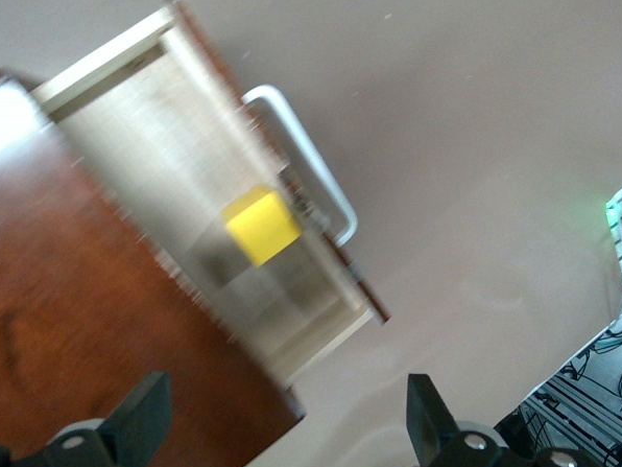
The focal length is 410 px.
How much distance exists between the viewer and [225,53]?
0.462 metres

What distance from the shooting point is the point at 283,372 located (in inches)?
15.65

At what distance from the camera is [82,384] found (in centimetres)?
29.5

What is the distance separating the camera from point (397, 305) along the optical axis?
0.630 m

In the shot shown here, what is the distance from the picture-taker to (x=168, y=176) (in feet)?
1.186

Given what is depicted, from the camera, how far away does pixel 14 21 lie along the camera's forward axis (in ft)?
1.295

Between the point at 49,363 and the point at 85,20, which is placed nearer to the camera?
the point at 49,363

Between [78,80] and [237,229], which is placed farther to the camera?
[237,229]

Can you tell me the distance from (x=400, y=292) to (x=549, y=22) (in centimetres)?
45.7

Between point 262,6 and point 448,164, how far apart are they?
33.1 cm

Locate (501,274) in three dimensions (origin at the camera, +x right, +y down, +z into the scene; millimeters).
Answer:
(326, 70, 686)

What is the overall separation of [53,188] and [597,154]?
0.796 m

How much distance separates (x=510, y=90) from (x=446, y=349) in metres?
0.426

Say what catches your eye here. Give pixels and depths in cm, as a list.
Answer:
- drawer floor (159, 118): 34.6 cm
- yellow block (260, 225): 35.7 cm

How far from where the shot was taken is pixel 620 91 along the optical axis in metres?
0.672

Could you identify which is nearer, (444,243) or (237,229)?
(237,229)

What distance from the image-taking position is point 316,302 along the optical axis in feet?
1.477

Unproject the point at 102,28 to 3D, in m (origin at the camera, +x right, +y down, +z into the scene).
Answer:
(-0.216, -0.212, 0.419)
